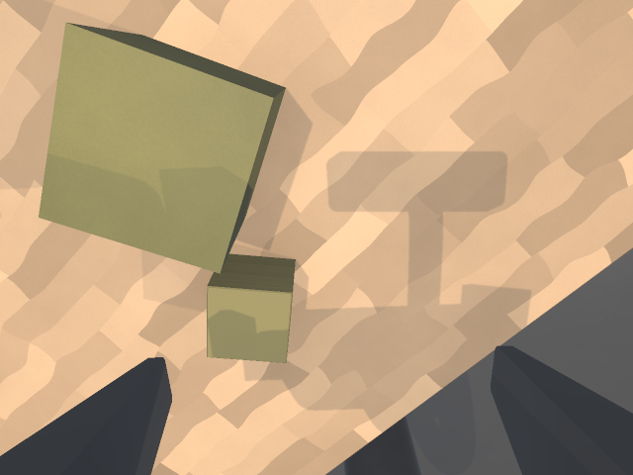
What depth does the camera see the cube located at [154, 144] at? I'd say 14.3 cm.
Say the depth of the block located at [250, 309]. About 19.5 cm from the camera.
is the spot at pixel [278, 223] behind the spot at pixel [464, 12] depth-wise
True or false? true
